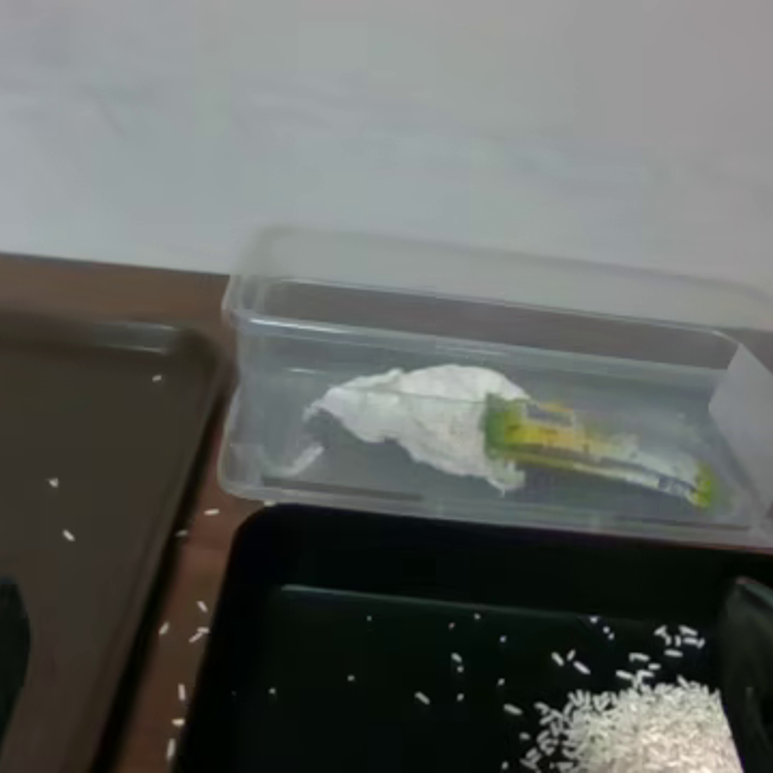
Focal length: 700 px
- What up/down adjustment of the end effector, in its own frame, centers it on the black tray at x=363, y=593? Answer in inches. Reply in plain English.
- The up/down offset of the black tray at x=363, y=593 from the tool axis, in the gripper's own frame, is 5.7in down.
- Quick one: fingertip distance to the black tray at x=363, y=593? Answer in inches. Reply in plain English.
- From the end effector fingertips to the black tray at x=363, y=593 it is 8.9in.
